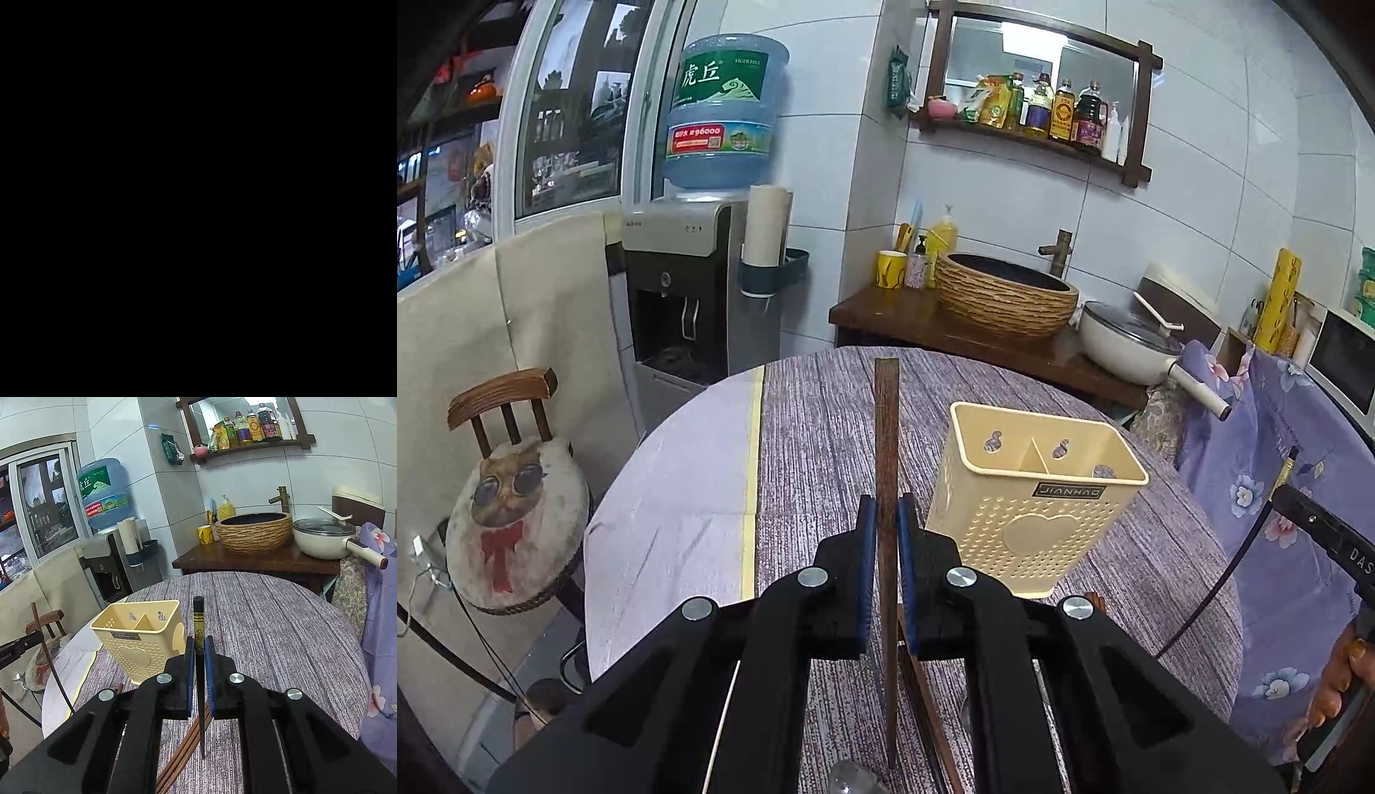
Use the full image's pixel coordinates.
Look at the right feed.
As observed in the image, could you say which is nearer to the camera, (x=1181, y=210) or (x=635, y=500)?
(x=635, y=500)

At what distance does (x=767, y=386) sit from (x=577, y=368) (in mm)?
585

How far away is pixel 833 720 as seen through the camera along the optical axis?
0.616 feet

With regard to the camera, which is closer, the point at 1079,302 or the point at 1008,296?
the point at 1008,296

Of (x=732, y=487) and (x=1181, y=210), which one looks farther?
(x=1181, y=210)

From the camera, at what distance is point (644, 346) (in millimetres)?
814

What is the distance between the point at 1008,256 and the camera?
3.570 ft

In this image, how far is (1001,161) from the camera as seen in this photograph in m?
0.940

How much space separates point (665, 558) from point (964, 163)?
123.2 centimetres

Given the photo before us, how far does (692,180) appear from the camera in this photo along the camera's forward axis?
61.9 centimetres

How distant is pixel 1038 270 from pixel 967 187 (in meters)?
0.353

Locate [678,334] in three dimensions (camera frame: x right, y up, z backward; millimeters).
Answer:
(-495, 179, -782)

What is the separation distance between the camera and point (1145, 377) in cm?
71.5

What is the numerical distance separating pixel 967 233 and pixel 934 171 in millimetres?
237

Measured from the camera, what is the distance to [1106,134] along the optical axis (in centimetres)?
72.1

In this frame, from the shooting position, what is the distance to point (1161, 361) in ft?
2.195

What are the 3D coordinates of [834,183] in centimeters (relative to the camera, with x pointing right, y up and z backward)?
(-12.3, 53.4, -76.2)
